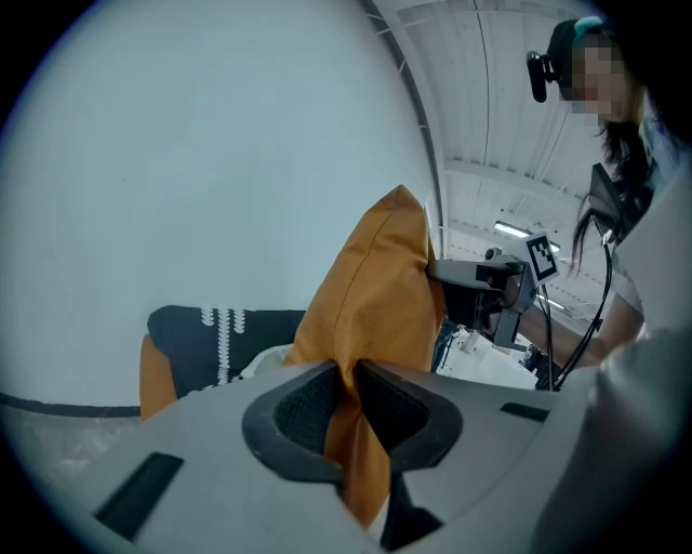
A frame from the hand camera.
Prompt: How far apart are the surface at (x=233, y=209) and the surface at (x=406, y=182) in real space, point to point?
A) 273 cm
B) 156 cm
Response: B) 156 cm

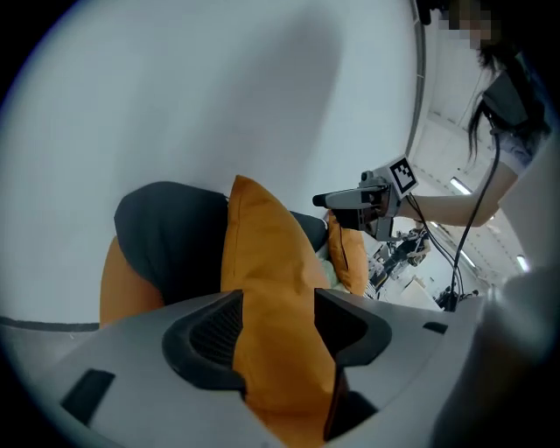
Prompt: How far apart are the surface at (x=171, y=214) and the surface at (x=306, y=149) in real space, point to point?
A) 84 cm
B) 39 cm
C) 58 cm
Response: B) 39 cm

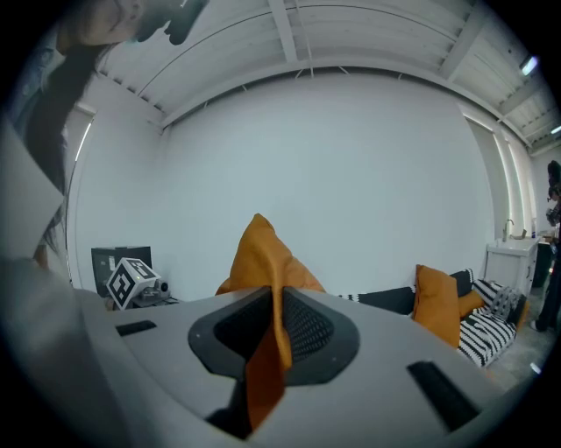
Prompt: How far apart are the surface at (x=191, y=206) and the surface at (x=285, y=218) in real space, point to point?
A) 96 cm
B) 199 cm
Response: A) 96 cm

